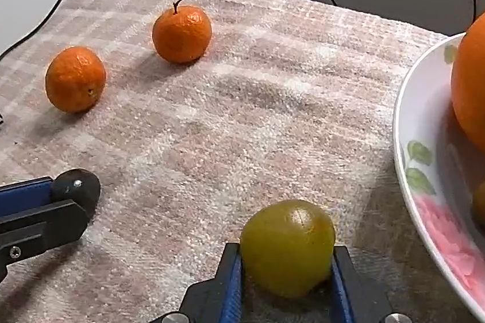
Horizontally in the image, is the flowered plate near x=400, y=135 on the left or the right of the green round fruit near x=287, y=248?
right
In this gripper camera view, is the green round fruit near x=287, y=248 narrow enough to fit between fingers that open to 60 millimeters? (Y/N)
Y
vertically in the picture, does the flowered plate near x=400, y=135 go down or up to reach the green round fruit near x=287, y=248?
down
